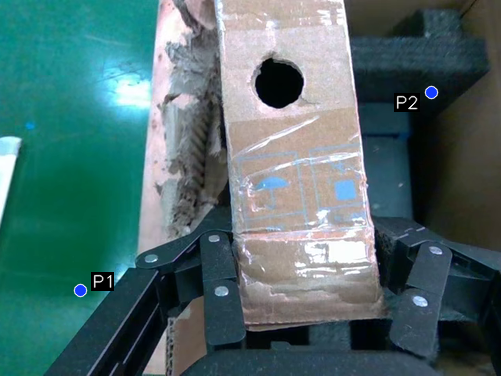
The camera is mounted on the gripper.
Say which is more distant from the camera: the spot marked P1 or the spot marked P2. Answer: The spot marked P1 lies farther out.
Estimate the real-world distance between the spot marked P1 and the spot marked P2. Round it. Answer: It comes to 48 cm.
